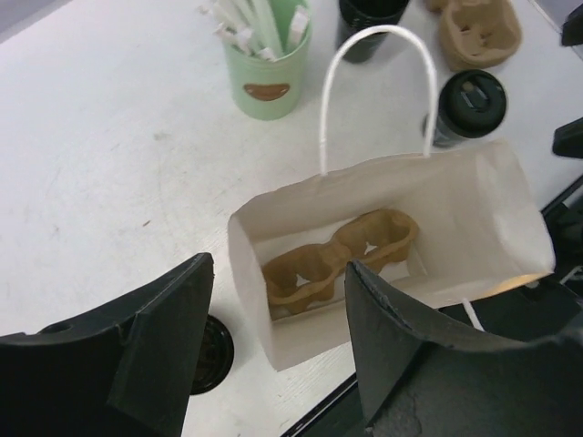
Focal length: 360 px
Q: I'd like the distance from the camera to the surface at (444, 402).
A: Approx. 5.8 cm
Q: Say the depth of the surface at (550, 263).
A: Approx. 25.8 cm
Q: How far does the camera sit from the surface at (46, 58)?
A: Approx. 52.9 cm
Q: Depth to the surface at (562, 181), please.
A: Approx. 55.1 cm
Q: I need to know which is nearer the camera, the surface at (206, 356) or the surface at (341, 31).
A: The surface at (206, 356)
Q: How far does the surface at (444, 402) sit from the surface at (206, 356)?
A: Approx. 39.6 cm
Q: Can you tell how far the surface at (257, 187) is from the camera?
A: Approx. 52.3 cm
